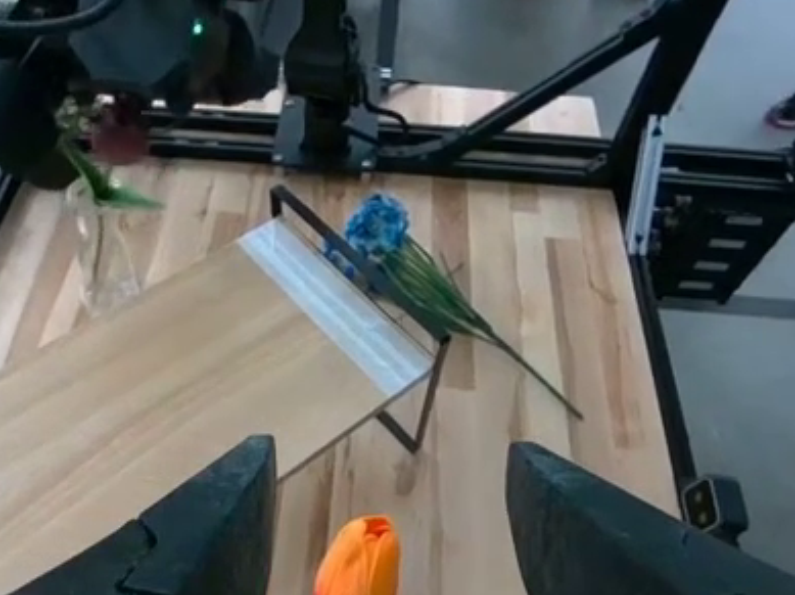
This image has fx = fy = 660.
Seen from the wrist camera, the orange bloom sits off the gripper axis vertically, at 12 cm down.
